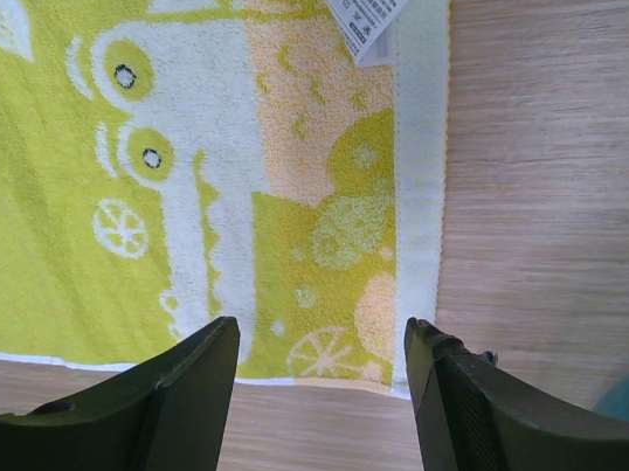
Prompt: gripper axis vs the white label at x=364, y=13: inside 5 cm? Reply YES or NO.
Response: NO.

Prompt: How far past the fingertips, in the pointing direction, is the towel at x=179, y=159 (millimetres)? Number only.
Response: 91

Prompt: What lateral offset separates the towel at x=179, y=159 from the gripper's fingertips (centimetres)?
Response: 6.6 to the left

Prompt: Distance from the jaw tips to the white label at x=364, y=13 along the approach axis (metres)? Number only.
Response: 0.090

